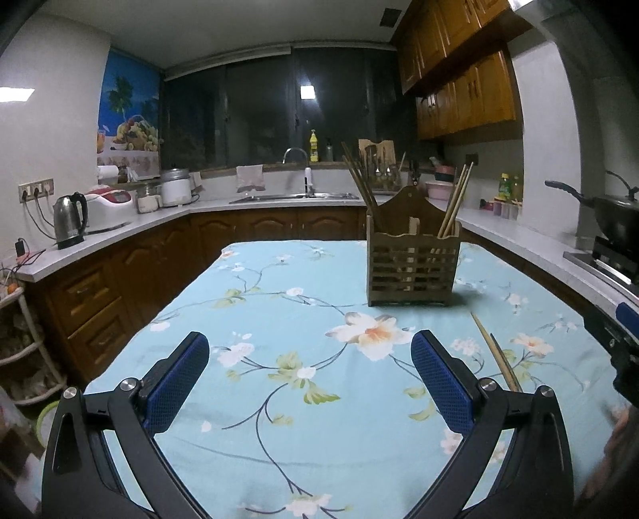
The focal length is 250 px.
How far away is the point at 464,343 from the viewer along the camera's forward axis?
260mm

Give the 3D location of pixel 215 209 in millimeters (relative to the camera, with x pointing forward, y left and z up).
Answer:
(1429, 564, 323)

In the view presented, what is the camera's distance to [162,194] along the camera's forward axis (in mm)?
1606

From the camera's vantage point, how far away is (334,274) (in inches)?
19.40

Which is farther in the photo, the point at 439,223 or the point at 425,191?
the point at 425,191

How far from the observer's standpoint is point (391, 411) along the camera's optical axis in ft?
0.611

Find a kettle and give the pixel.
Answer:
(70, 219)

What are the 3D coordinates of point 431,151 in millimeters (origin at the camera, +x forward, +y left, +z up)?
(1796, -1085, 960)

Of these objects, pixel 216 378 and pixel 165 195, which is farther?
pixel 165 195

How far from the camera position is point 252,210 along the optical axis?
1.422 meters

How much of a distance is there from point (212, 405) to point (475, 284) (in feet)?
1.609

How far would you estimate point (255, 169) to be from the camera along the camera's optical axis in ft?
6.041

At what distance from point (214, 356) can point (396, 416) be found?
211mm

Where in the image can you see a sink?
(295, 196)

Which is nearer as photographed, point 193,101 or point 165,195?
point 165,195

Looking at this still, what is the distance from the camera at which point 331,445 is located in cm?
15.8

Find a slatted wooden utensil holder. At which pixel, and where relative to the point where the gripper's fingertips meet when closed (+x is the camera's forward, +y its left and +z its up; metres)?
[412, 268], offset (0.217, -0.158, 0.025)

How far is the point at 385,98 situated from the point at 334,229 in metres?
1.365

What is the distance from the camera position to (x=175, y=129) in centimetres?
189.1

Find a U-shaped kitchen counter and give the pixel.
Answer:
[120, 227]

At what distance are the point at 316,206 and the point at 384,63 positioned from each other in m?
1.610

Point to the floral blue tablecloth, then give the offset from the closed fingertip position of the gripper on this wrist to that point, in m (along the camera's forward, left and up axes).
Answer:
(279, 319), offset (0.216, 0.039, -0.048)
